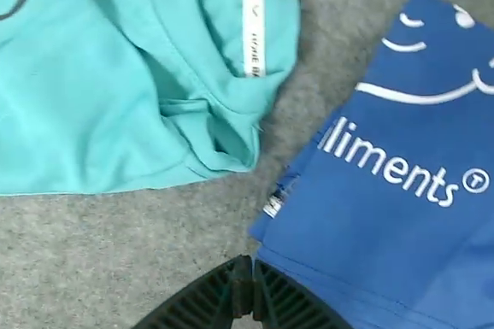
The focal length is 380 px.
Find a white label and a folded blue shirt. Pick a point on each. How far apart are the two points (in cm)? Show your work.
White label: at (254, 39), depth ≈ 19.0 cm
Folded blue shirt: at (424, 196), depth ≈ 20.3 cm
Gap in the image plane ≈ 11.7 cm
Depth gap = 20.3 − 19.0 = 1.3 cm
Straight-line distance = √(gap in the image plane² + depth gap²) = √(11.7² + 1.3²) = 11.8 cm
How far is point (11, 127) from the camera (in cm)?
19.8
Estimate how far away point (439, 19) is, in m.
0.19
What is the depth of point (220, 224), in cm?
23.9
